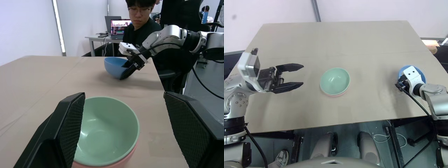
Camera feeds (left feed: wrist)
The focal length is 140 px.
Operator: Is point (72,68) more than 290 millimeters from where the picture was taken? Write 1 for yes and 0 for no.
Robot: 1
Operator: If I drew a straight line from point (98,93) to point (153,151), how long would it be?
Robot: approximately 246 millimeters
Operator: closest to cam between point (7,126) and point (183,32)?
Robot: point (7,126)
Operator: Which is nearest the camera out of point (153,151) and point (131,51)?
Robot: point (153,151)
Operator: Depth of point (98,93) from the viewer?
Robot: approximately 447 millimeters
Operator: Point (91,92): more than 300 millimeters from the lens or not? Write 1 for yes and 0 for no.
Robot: 1
